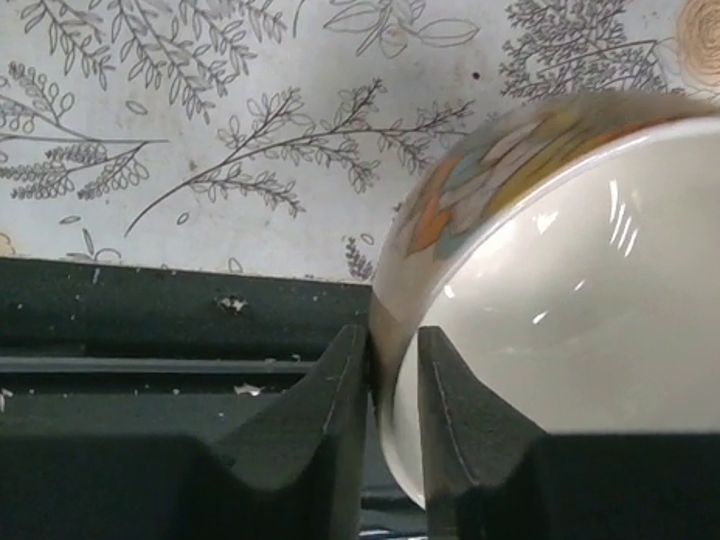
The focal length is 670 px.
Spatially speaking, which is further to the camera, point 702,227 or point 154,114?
point 154,114

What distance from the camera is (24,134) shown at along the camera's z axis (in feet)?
0.591

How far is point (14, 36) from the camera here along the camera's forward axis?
173 millimetres

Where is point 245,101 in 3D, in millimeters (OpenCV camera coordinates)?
(-33, -49, 194)

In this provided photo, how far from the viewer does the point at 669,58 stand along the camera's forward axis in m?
0.232

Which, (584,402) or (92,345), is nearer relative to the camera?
(584,402)

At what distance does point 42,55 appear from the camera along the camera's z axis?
0.576ft

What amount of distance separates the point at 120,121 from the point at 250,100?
1.42 inches

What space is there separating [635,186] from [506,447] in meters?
0.109

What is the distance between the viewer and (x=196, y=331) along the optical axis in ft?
0.700

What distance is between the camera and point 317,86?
0.199 meters

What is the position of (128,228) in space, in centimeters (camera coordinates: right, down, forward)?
(-6.6, -1.2, 19.5)

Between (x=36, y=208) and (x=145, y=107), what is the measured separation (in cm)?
4.0

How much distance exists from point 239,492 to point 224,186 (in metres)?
0.163

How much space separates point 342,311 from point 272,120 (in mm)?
67

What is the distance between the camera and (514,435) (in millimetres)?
84

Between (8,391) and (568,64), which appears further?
(568,64)

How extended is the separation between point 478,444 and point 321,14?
5.90 inches

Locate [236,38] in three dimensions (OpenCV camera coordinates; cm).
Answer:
(-3.4, -6.5, 18.8)

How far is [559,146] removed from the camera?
0.122m

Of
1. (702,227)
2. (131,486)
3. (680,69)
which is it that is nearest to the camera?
(131,486)

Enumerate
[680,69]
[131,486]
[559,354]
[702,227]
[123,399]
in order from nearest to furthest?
[131,486] < [702,227] < [559,354] < [123,399] < [680,69]

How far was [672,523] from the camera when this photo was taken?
3.1cm
